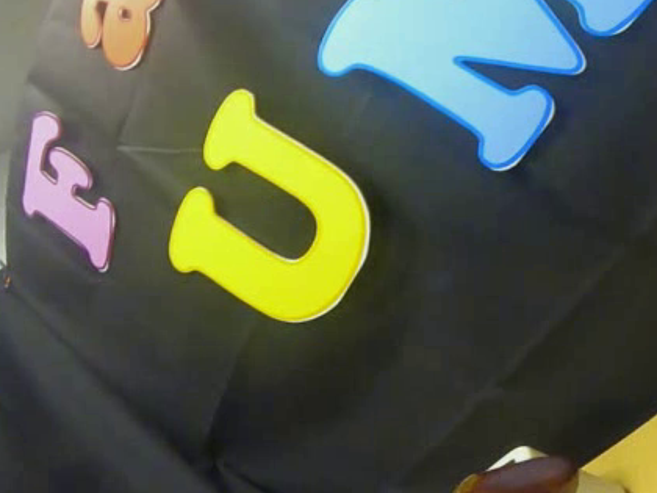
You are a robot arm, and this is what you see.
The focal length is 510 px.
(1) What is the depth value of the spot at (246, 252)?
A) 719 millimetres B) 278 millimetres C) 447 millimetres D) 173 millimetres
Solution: A)
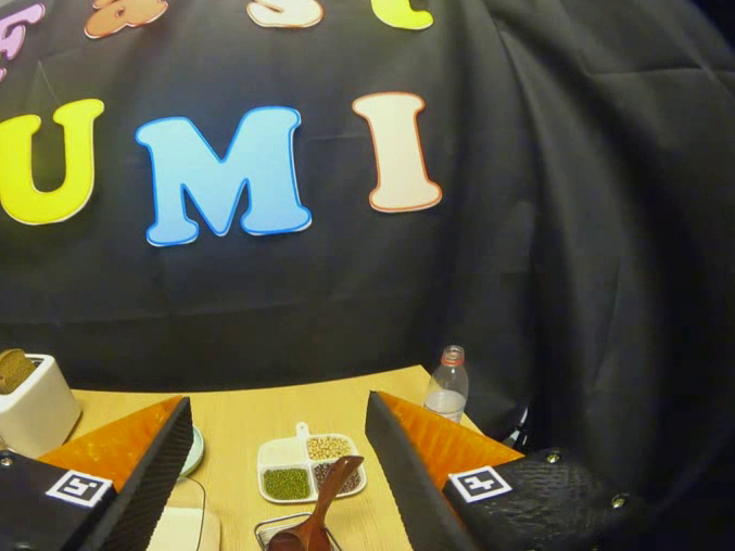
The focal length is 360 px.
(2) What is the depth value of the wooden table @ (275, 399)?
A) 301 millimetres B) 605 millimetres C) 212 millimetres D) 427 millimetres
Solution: B)
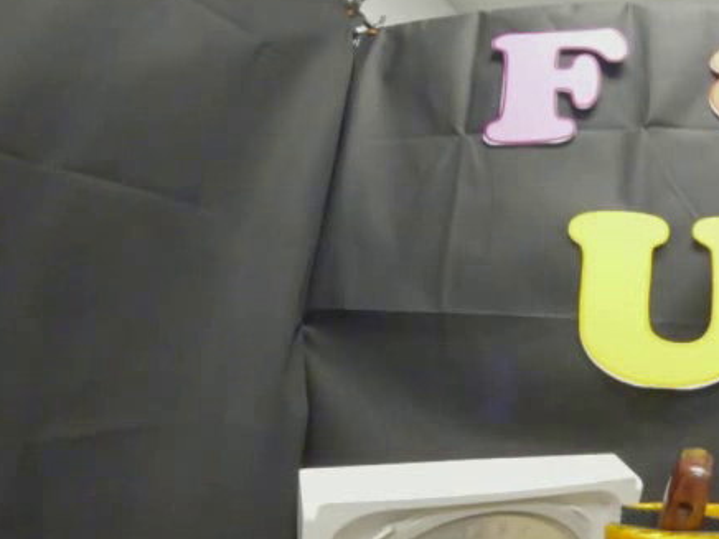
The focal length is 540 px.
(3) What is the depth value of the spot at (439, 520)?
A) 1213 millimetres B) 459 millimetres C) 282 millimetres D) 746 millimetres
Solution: C)
